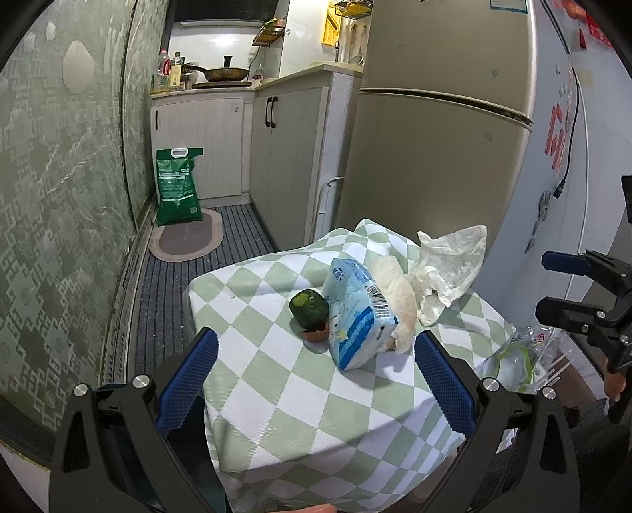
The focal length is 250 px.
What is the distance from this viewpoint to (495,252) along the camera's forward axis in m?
0.318

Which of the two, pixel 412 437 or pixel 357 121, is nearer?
pixel 412 437

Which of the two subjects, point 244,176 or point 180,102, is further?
point 244,176

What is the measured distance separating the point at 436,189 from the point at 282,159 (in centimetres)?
60.8

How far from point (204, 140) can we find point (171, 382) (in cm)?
141.4

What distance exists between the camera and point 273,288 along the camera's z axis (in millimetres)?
226

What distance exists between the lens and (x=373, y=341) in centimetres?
14.8

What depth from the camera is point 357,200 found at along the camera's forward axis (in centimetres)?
58.3

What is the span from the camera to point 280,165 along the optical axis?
0.857m

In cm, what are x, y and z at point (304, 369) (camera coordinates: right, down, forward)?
(-0.8, 8.0, 16.1)

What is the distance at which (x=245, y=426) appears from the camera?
114 millimetres

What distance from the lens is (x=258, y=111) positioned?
41.97 inches

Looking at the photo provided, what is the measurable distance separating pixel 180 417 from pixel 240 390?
0.261ft

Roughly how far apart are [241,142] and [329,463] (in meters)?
1.453

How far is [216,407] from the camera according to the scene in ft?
0.390

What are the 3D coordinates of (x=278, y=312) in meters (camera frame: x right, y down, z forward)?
(-0.032, 0.048, 0.207)

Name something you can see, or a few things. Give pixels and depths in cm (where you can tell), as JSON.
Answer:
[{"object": "dark green fruit", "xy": [310, 306], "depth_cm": 18.2}, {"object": "big fridge", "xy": [437, 136], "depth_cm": 33.1}, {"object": "green sack", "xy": [179, 184], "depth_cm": 112.8}, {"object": "crumpled clear plastic bag", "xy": [449, 268]}, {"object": "checked cloth", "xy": [301, 400], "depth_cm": 13.7}, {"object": "oval mat", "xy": [187, 240], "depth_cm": 106.5}]
